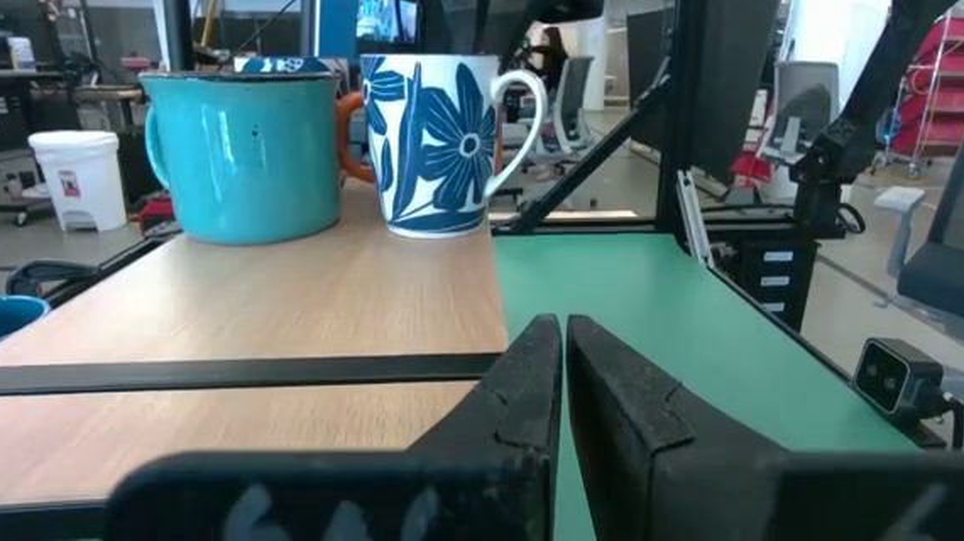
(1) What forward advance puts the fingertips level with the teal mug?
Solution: 20.3 centimeters
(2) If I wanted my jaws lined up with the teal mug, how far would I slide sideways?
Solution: 16.2 centimeters left
